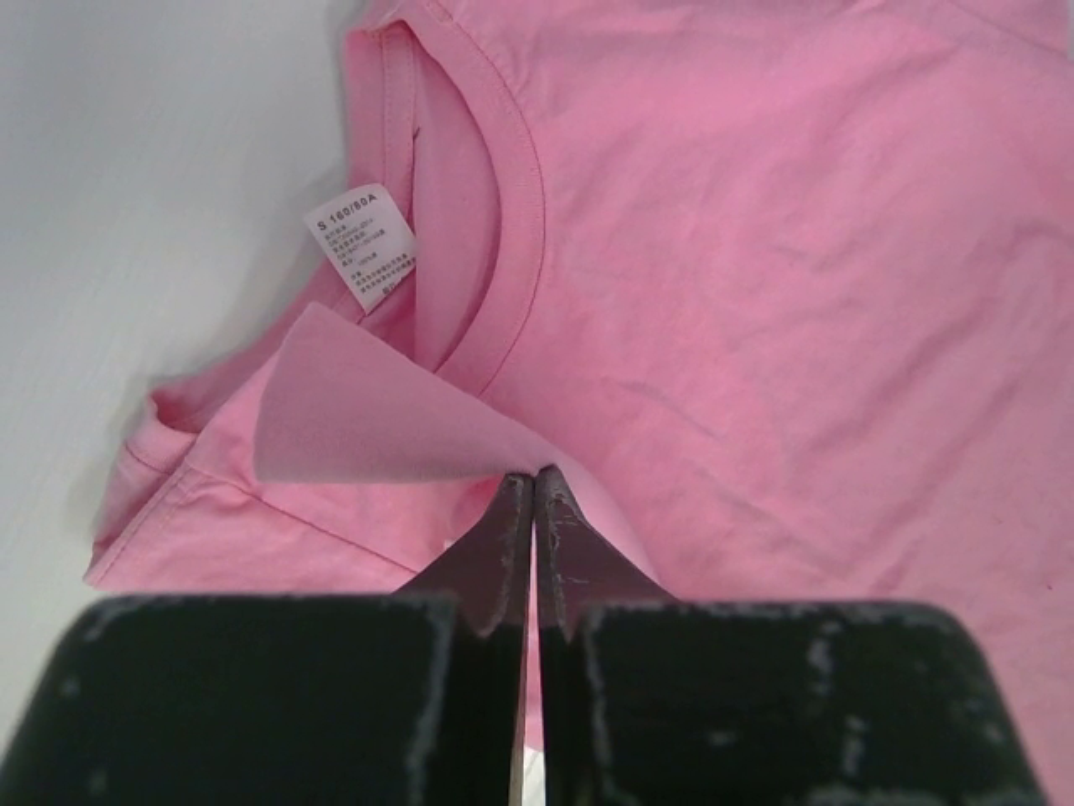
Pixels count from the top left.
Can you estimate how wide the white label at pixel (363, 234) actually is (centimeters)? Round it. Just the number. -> 3
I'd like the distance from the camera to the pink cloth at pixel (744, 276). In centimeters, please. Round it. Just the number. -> 27
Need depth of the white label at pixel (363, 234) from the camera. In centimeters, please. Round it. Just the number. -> 23
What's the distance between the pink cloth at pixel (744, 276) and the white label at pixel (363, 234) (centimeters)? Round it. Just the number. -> 15
